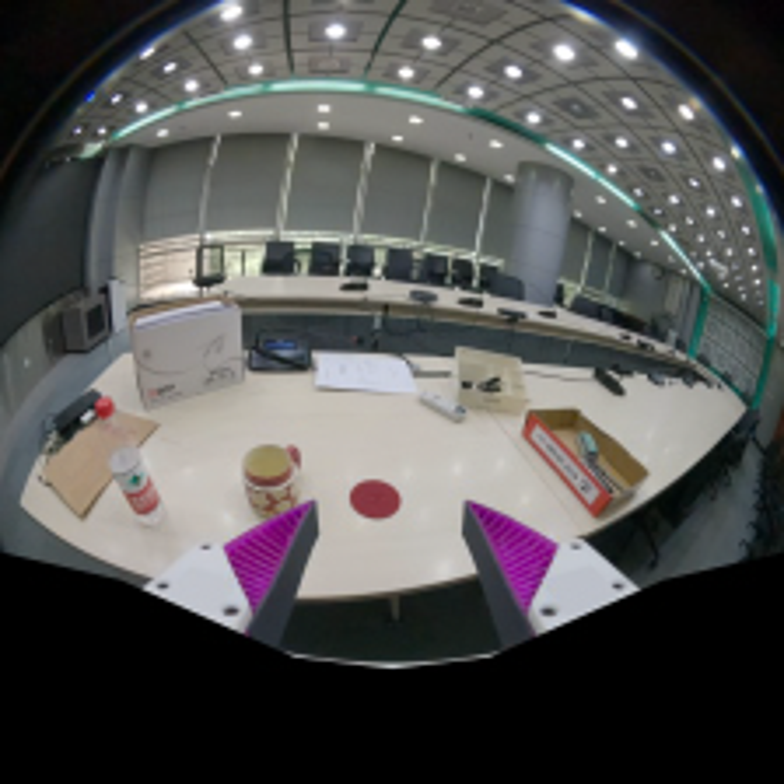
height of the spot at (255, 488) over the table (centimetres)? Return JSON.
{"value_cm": 7.2}
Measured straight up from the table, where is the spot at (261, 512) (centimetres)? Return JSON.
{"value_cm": 1.5}
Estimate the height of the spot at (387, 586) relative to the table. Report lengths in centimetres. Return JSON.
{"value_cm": 0.0}
